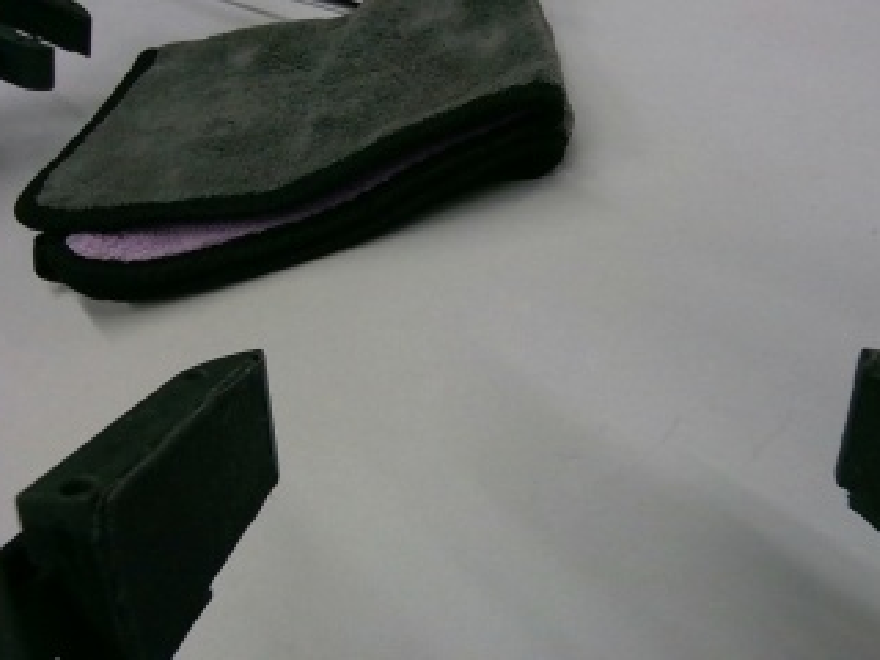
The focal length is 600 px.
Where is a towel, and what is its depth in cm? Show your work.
Pixel: (279, 136)
Edge pixels: (15, 210), (559, 73)
Apparent span = sqrt((559 - 15)^2 + (210 - 73)^2) = 561 px
True span: about 20.1 cm
Distance from the camera = focal length * true span / apparent span = 600 * 20.1 / 561 = 21.5 cm
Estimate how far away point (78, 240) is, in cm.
20.8
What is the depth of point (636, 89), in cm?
23.0
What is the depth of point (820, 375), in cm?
14.2
